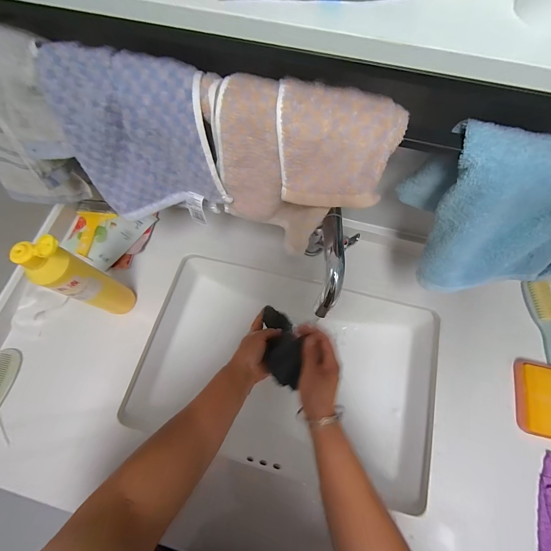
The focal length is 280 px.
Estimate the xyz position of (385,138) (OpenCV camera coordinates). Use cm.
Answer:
(9.4, -11.8, 24.1)

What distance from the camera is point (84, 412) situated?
19.33 inches

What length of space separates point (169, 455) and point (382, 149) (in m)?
0.383

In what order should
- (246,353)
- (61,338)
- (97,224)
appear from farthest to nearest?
(97,224), (61,338), (246,353)

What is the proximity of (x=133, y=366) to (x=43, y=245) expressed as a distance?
267 millimetres

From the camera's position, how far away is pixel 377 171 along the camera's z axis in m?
0.256

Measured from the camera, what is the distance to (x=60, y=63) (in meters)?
0.266

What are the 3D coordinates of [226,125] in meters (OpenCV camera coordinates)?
(-0.047, -0.143, 0.268)

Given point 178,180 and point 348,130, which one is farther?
point 178,180

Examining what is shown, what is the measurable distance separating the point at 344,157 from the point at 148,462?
0.370 m

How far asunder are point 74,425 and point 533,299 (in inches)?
33.70

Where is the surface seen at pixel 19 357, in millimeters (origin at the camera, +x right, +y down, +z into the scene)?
(-465, 149, 511)

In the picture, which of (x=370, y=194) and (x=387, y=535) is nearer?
(x=370, y=194)

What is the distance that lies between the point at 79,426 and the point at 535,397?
761 millimetres

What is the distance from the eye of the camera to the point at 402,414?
0.549m

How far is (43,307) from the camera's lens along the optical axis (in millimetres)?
528

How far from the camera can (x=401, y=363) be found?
0.587m

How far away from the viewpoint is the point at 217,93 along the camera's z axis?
10.23 inches

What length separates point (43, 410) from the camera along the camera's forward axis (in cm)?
49.5

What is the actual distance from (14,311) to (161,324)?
0.259 meters

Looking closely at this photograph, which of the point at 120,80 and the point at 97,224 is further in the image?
the point at 97,224

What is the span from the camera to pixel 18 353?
51.3cm

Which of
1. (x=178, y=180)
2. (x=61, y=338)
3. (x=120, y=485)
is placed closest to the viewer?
(x=120, y=485)
